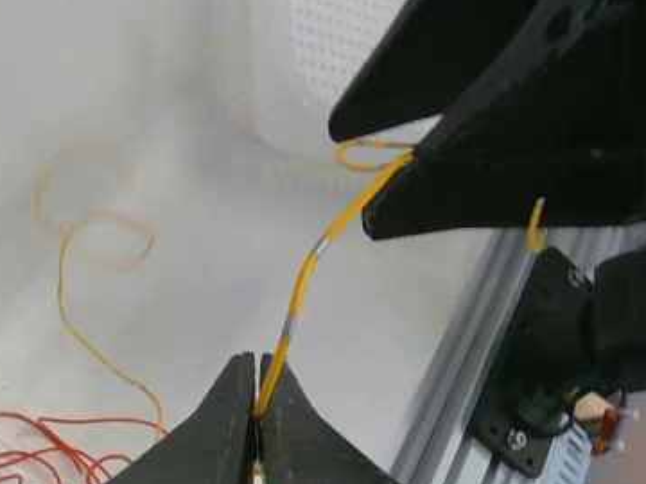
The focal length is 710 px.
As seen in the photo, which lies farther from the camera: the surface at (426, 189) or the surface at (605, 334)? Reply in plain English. The farther one is the surface at (605, 334).
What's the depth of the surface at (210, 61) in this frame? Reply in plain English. It's roughly 513 millimeters from the lens.
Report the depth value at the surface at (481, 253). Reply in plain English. It's roughly 595 millimeters from the lens.
